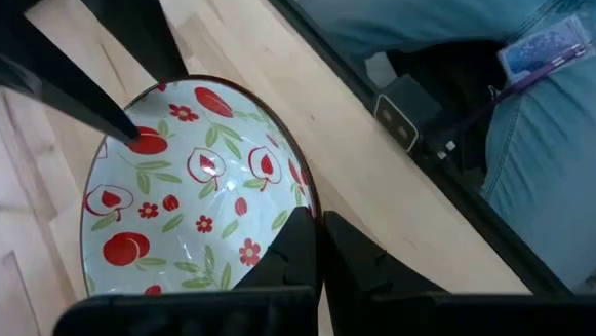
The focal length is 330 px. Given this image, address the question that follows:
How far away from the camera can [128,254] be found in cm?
15.7

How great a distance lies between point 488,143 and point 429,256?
1.149 feet

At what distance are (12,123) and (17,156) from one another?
4.5 cm

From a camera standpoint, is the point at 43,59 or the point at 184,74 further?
the point at 184,74

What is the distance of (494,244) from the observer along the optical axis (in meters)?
0.25

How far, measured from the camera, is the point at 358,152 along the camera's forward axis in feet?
0.94

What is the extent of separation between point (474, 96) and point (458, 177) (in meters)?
0.38

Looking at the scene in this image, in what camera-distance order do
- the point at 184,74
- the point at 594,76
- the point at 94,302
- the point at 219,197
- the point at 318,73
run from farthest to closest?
the point at 594,76
the point at 318,73
the point at 219,197
the point at 184,74
the point at 94,302

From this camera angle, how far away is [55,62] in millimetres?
107

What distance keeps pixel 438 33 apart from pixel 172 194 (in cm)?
53.7

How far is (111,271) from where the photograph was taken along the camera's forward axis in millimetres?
151

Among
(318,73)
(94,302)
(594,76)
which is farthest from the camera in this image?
(594,76)

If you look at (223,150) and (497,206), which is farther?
(497,206)

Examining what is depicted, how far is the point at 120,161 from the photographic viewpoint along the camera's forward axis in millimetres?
152

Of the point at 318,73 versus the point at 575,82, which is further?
the point at 575,82

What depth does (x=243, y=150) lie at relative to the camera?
14.7 cm

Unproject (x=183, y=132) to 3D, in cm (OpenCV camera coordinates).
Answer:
(-5.2, -1.6, 14.8)

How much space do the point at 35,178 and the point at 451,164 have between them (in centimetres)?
41.0

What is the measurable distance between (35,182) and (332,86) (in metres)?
0.33

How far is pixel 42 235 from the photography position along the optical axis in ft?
1.06

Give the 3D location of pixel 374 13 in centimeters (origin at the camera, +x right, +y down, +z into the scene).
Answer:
(13.0, -26.1, 56.2)

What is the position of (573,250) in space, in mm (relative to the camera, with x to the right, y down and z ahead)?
(344, 102, 417)

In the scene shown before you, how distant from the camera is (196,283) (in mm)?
163
